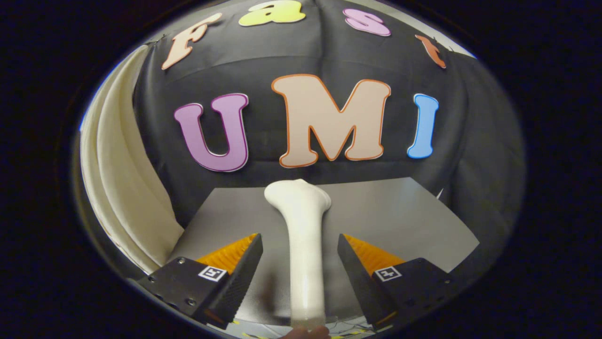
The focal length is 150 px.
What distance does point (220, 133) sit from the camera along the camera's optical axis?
0.419 meters

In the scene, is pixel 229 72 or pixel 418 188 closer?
pixel 229 72

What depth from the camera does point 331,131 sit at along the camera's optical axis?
428 mm

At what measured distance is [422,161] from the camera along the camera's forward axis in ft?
1.624

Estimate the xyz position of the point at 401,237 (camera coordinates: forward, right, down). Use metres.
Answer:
(0.218, 0.181, 0.139)

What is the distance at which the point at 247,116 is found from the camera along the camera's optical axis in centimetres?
39.7

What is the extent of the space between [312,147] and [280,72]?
0.921 ft

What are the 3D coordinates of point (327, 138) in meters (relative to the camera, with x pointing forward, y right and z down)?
(0.438, 0.066, -0.119)

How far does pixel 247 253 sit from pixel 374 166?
0.500 meters

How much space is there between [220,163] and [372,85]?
1.897ft

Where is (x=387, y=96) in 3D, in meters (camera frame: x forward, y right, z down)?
(0.369, 0.260, -0.280)

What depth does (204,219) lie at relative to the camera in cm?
27.4

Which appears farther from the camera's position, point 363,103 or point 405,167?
point 405,167

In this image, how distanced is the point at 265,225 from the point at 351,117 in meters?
0.396

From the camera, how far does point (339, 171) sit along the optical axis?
50.0 centimetres

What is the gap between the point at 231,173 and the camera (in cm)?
49.6

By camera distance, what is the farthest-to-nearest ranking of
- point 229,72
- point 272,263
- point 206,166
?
1. point 206,166
2. point 229,72
3. point 272,263

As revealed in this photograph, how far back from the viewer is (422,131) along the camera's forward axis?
0.429 metres

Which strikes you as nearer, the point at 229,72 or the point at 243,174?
the point at 229,72

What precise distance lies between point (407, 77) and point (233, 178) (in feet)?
2.505

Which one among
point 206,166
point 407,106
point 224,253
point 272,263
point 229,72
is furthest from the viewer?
point 206,166

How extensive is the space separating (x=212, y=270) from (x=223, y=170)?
0.490 meters

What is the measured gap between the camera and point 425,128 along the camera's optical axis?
1.380 ft
